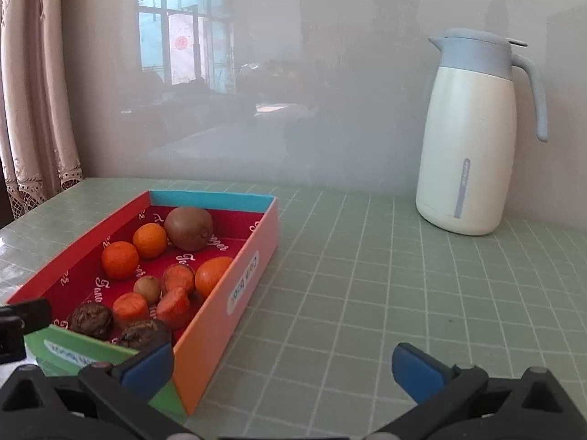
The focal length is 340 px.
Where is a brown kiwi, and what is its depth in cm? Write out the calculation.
Pixel: (189, 226)
Edge pixels: (188, 207), (188, 251)
Size in pixels = 251 - 207 = 44 px
True size ≈ 4.9 cm
Depth = focal length × true size / size in pixels = 340 × 4.9 / 44 = 37.9 cm
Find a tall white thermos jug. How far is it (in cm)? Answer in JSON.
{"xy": [469, 140], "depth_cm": 34.0}
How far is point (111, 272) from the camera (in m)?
0.311
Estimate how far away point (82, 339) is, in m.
0.177
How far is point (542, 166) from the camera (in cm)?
41.1
